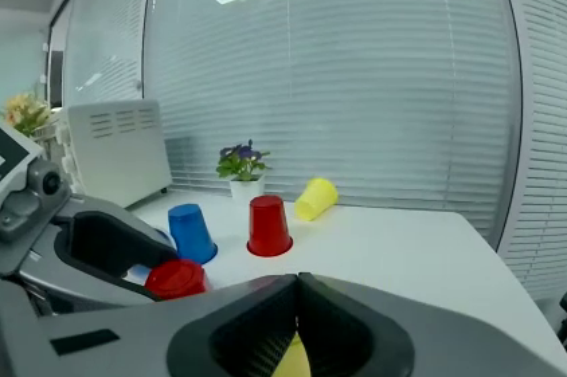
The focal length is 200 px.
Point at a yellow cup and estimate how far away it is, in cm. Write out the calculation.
Pixel: (319, 195)
Edges: (298, 216), (331, 183)
Apparent size = sqrt((331 - 298)**2 + (216 - 183)**2) = 47 px
Actual size ~ 9.4 cm
Distance = focal length * actual size / apparent size = 200 * 9.4 / 47 = 40.0 cm
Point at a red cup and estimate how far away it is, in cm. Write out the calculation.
Pixel: (268, 228)
Edges: (250, 225), (286, 225)
Apparent size = 286 - 250 = 36 px
Actual size ~ 5.2 cm
Distance = focal length * actual size / apparent size = 200 * 5.2 / 36 = 28.9 cm
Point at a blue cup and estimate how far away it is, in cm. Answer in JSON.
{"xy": [187, 227], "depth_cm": 25.0}
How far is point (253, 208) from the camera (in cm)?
27.9
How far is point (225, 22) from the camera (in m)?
0.46
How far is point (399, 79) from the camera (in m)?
0.38
